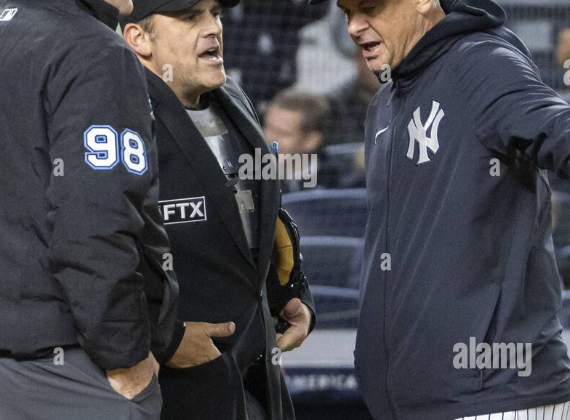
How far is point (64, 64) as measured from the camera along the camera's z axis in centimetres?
442

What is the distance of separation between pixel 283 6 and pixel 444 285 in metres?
6.53

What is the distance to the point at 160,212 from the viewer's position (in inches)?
201

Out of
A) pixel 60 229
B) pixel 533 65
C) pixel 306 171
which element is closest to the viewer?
pixel 60 229

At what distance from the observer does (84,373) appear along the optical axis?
14.7ft

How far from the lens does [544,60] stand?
11650mm

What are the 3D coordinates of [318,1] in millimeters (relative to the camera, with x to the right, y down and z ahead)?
(70, -431, 5405)

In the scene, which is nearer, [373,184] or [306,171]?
[373,184]

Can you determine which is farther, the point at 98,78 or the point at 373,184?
the point at 373,184

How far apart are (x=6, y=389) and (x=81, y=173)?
1.53 feet

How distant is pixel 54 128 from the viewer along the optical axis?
4389mm

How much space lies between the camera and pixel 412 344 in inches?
196

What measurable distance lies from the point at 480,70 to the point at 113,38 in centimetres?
78

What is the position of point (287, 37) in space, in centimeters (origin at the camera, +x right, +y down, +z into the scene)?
(1, -74, 1132)

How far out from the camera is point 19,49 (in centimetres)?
453

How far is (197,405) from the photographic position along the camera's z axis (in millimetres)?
5204

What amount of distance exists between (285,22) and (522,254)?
21.6 ft

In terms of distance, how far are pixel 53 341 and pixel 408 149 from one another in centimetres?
96

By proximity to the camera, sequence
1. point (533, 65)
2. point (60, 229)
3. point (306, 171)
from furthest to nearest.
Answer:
point (306, 171)
point (533, 65)
point (60, 229)

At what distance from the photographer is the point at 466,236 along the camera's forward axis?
4.84 meters

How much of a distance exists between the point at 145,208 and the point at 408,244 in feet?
2.31

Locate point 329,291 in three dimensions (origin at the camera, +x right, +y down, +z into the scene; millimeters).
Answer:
(154, 279, 9040)

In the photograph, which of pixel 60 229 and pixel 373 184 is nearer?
pixel 60 229
